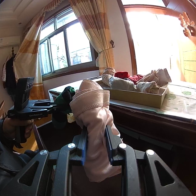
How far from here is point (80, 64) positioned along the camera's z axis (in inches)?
57.53

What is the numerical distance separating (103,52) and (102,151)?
49.65 inches

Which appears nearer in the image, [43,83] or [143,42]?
[143,42]

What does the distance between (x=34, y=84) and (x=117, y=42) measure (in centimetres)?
169.1

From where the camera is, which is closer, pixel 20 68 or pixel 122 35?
pixel 122 35

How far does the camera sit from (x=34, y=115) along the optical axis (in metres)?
0.167

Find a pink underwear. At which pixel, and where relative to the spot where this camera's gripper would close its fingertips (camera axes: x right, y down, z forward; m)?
(94, 108), offset (-0.002, -0.032, -0.023)

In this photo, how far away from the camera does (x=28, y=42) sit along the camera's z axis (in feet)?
4.054

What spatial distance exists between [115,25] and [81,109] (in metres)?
1.402

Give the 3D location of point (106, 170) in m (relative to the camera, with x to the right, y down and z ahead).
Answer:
(0.011, 0.086, 0.086)

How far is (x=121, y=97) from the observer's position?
0.227 metres

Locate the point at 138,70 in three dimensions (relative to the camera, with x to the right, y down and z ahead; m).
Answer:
(0.600, -0.414, 1.230)

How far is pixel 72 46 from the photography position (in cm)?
144.6

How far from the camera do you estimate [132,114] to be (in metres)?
0.173

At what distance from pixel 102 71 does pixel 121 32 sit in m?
0.642

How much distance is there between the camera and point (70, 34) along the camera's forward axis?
136.8 centimetres

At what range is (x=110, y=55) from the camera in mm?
1163

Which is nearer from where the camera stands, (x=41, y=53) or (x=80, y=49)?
(x=80, y=49)
